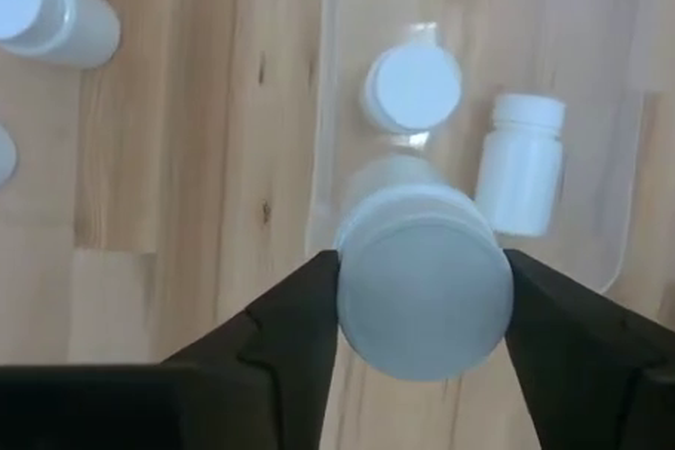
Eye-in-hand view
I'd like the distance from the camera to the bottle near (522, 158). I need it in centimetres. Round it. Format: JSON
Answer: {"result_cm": 24}
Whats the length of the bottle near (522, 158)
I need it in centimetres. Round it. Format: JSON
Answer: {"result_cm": 7}
